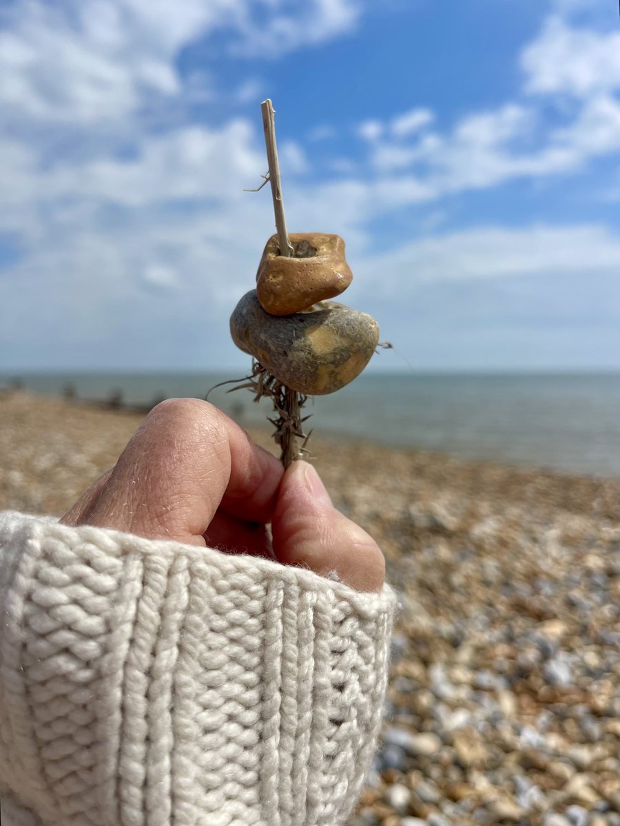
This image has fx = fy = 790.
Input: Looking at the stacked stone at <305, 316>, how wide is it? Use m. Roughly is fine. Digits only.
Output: 0.05
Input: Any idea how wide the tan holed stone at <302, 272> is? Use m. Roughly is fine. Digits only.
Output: 0.03
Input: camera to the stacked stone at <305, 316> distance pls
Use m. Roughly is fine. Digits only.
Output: 0.26
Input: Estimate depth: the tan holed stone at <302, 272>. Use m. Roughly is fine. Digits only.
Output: 0.25
